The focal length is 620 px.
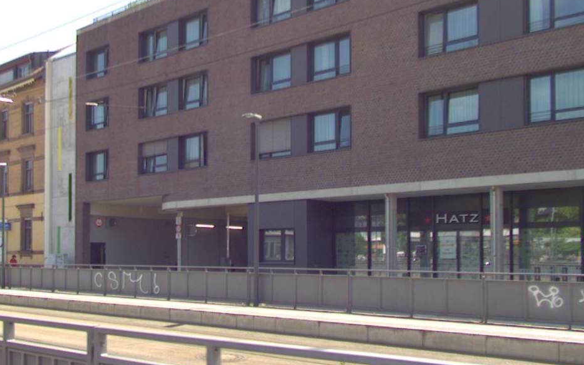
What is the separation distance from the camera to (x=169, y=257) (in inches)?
1600

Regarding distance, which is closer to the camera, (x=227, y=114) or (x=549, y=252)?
(x=549, y=252)

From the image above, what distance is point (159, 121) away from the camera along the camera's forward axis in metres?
31.5

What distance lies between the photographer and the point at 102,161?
113 feet

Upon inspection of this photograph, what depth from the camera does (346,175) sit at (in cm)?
2529

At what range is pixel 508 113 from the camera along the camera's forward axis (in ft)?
73.0

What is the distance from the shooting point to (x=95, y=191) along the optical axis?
112ft

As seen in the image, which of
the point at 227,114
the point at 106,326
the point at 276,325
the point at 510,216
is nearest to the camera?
the point at 276,325

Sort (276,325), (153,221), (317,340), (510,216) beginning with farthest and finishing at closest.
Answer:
(153,221) > (510,216) > (276,325) > (317,340)

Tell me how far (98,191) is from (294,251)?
44.3 ft

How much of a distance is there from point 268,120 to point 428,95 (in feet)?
22.9

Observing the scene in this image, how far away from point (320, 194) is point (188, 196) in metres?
7.41

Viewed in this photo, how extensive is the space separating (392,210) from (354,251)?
3.35 m

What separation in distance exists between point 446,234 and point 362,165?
4191mm

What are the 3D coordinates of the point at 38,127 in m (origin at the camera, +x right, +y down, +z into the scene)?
(-16.09, -3.48, 38.04)

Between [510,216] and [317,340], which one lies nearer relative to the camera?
[317,340]

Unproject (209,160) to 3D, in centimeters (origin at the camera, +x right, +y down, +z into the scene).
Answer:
(-391, -103, 2939)

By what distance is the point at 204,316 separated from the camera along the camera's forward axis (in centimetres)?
1337

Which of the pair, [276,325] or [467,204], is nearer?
[276,325]

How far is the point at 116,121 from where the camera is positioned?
3349 cm

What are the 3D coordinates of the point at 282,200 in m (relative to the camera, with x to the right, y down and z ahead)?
(-0.46, 0.76, 26.77)

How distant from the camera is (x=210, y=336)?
11690 mm

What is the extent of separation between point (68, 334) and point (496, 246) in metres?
15.3
